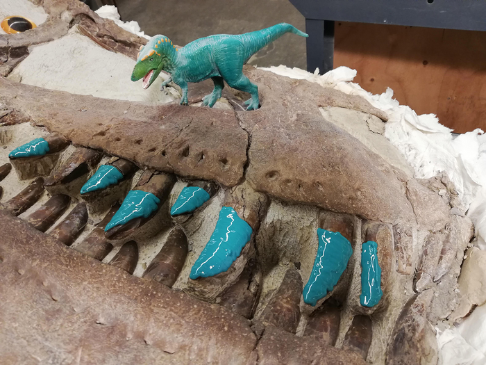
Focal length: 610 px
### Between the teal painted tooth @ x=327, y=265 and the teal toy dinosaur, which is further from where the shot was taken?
The teal toy dinosaur.

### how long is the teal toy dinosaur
Approx. 19.5 cm.

